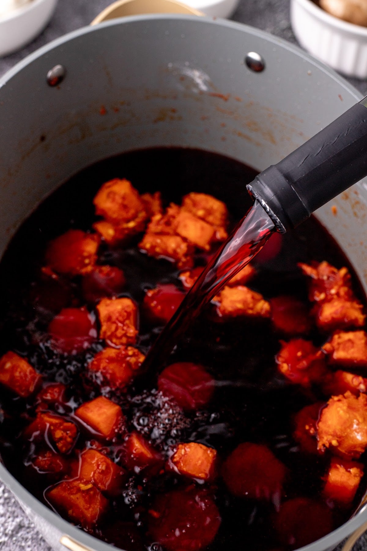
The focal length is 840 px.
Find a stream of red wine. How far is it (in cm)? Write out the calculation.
Location: (213, 280)
Edge pixels: (145, 371), (265, 212)
Size in pixels = √((265 - 145)² + (371 - 212)²) = 199 px
Real size ≈ 9.0 cm
Depth = focal length · real size / size in pixels = 840 · 9.0 / 199 = 38.0 cm
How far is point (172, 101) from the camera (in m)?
0.454
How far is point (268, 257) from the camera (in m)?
0.444
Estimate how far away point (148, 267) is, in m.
0.439
